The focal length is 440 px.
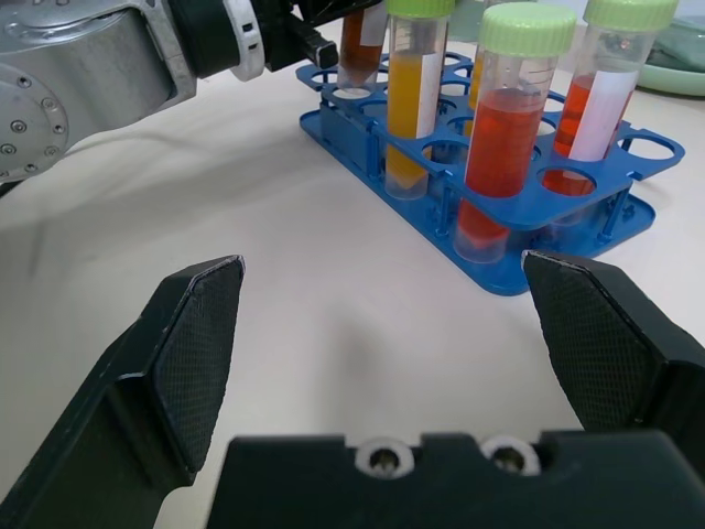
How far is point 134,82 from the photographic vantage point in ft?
0.663

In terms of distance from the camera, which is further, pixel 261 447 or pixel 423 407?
pixel 423 407

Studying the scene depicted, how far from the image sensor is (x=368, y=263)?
22.8cm

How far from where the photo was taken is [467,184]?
20.2cm

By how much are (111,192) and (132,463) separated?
26.6cm

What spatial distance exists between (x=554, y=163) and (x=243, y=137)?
0.748ft

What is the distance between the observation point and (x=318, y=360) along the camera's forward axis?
182 mm

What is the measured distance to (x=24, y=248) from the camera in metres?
0.242

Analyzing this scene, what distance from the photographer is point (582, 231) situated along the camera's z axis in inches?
9.20

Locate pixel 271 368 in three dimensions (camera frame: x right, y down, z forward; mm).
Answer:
(-31, 43, 178)

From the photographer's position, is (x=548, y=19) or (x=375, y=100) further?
(x=375, y=100)

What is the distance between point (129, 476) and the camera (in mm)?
61

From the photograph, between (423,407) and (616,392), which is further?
(423,407)

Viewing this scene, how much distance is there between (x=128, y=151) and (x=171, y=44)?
15.1 centimetres

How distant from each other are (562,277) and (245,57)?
193mm

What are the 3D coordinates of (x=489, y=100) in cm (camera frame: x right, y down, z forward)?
(5.7, -6.5, 17.3)

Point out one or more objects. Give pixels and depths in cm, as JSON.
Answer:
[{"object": "pale green cap", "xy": [527, 31], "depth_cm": 14.8}]

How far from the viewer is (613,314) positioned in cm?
7.0
